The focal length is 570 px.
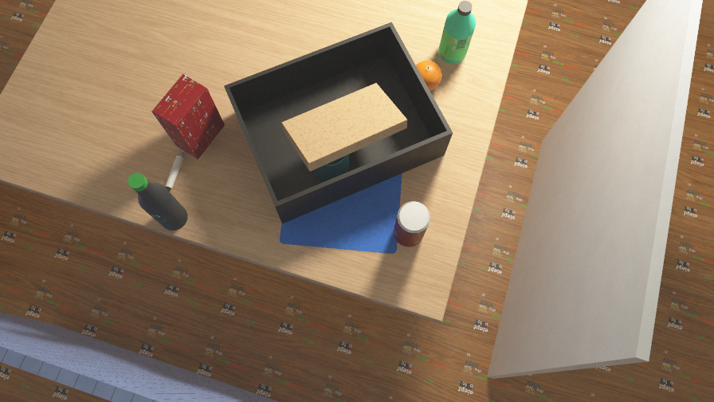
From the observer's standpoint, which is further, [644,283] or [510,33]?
[510,33]

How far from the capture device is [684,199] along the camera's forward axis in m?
2.043

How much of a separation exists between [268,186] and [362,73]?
40.1 cm

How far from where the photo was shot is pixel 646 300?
89.9 centimetres

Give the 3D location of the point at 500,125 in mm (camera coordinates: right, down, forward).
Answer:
(534, -281, 2133)

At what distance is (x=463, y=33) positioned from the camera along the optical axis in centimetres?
127.3

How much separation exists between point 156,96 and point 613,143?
106.2 cm

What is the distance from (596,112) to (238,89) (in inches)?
36.36

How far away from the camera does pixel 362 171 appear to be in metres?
1.170

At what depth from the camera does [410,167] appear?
4.219ft

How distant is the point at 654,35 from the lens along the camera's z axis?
4.034ft

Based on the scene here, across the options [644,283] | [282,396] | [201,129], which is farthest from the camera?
[282,396]

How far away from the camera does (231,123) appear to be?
133.4cm

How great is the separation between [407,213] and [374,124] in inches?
7.80

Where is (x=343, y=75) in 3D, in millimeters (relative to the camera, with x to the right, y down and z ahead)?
(-34, -302, 1372)

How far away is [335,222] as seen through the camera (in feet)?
4.124

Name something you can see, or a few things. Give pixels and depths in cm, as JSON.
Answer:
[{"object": "marker", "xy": [174, 171], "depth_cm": 127.8}, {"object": "box", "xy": [189, 116], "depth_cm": 116.6}, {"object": "bottle", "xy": [158, 202], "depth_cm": 110.9}]

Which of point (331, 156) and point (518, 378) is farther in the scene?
point (518, 378)
